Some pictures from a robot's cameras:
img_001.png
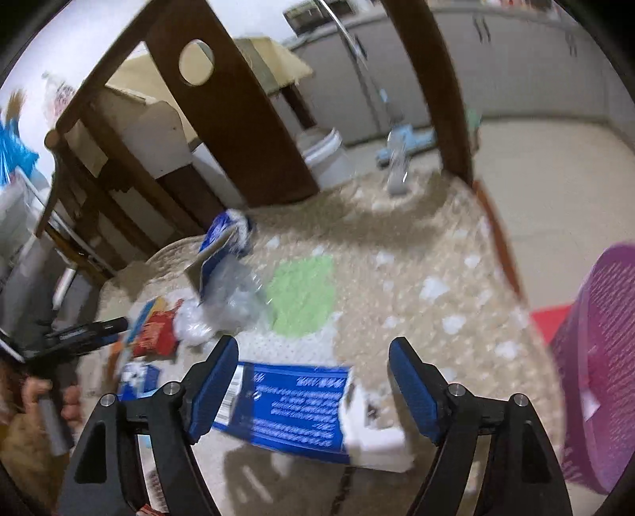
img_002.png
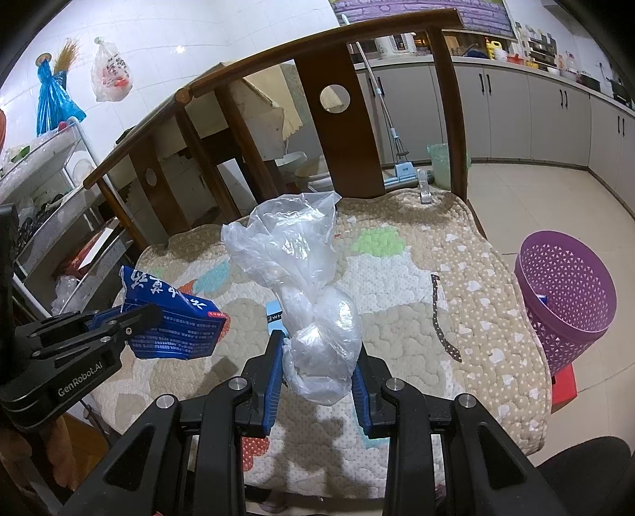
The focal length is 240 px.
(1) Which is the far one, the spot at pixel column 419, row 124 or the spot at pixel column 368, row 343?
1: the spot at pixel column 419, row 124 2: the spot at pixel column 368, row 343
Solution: 1
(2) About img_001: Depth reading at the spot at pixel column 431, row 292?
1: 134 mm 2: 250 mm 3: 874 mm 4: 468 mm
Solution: 1
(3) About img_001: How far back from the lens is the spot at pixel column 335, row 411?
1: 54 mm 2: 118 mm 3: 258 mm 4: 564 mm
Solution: 2
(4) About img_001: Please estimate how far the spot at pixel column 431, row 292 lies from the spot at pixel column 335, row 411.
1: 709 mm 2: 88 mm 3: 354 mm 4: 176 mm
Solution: 2
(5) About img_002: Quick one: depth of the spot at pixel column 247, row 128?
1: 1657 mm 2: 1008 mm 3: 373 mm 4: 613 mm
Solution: 3
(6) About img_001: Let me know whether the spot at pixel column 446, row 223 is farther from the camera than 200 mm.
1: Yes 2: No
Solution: 2
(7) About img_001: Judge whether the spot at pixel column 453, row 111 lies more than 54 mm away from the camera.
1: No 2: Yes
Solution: 2
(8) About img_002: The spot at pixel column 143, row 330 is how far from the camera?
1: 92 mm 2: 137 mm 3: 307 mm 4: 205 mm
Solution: 2
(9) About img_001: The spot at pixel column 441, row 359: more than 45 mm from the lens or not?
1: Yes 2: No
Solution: 1
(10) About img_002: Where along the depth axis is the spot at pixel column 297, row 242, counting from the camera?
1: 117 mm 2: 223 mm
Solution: 1
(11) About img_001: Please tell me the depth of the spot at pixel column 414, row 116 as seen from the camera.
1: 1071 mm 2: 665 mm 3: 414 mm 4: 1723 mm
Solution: 1
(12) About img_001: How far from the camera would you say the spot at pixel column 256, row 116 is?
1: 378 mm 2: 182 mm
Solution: 2
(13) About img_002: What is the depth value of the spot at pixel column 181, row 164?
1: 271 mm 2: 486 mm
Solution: 2
